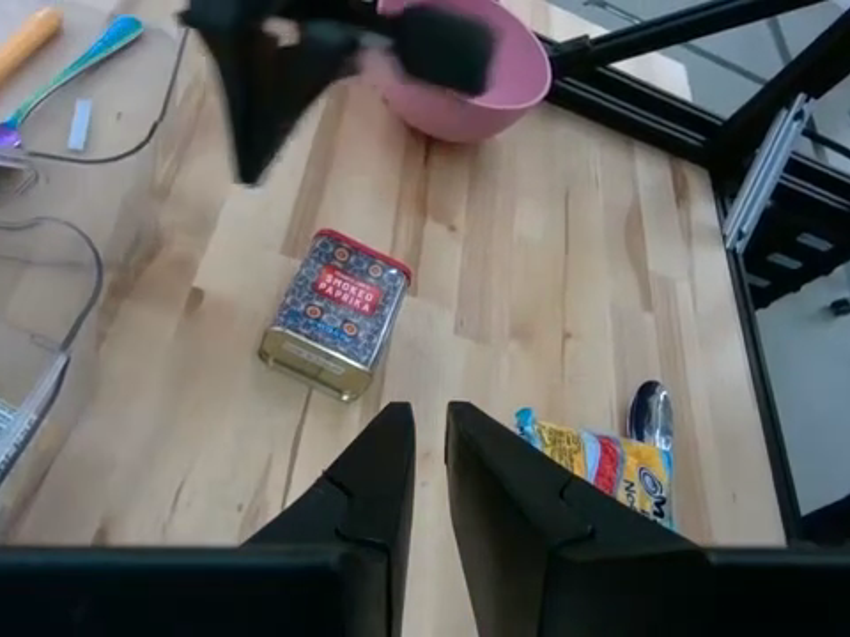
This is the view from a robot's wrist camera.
What's the lateral misalignment of the yellow handle relative to the jaws? Answer: Left: 0.251 m.
For the next grasp on the packet at x=625, y=466, shift left or shift right? Answer: Right.
Please estimate the fingertips' distance from the red lid. Answer: 0.248 m.
depth of the yellow handle Answer: 0.400 m.
